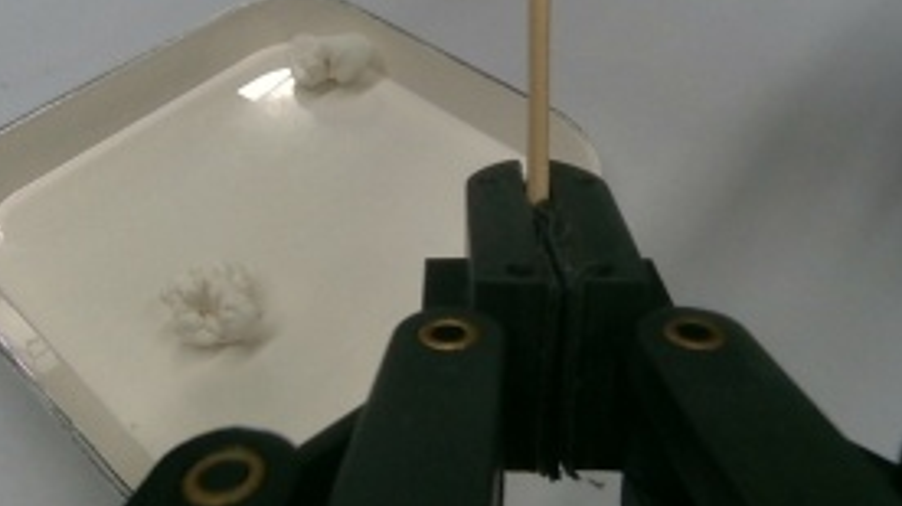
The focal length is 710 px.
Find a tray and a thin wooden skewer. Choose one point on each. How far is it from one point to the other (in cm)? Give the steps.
Tray: pixel (191, 164), depth ≈ 22.4 cm
Thin wooden skewer: pixel (537, 174), depth ≈ 10.2 cm
Gap across the image ≈ 9.6 cm
Depth gap = 22.4 - 10.2 = 12.2 cm
Distance = sqrt(gap across the image^2 + depth gap^2) = sqrt(9.6^2 + 12.2^2) = 15.5 cm
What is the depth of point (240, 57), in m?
0.26
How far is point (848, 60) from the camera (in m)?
0.27
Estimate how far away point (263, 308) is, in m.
0.19
